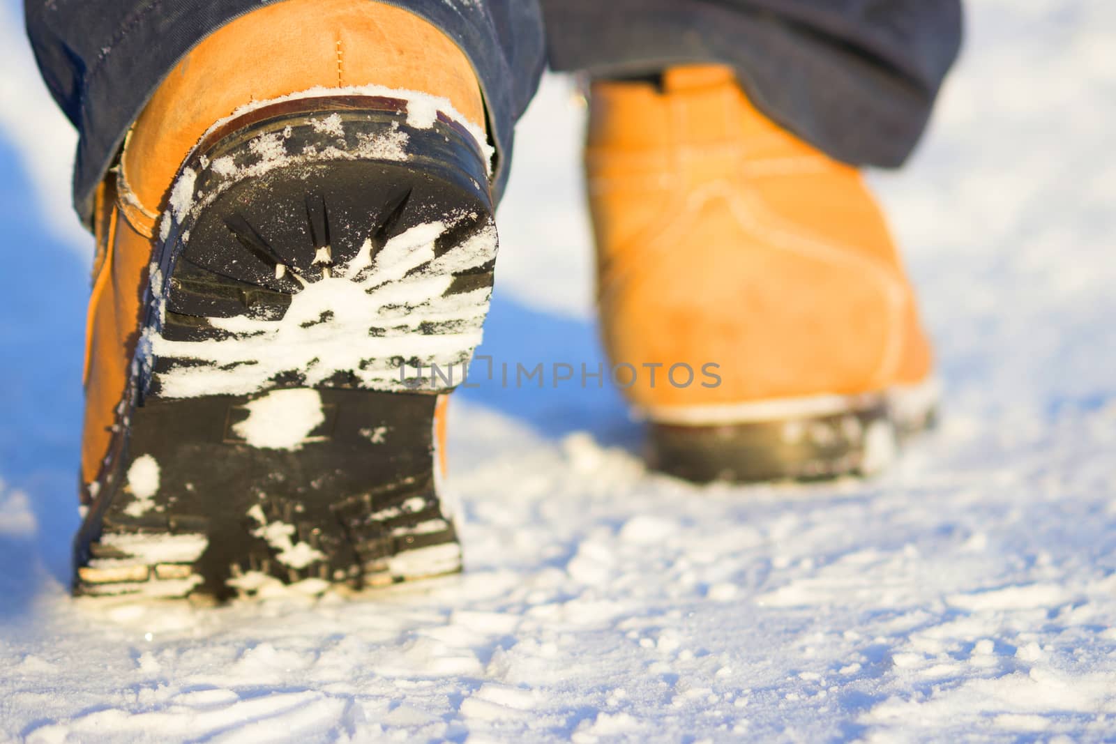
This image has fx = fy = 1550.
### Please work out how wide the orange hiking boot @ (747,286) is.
That'd be about 109 millimeters.

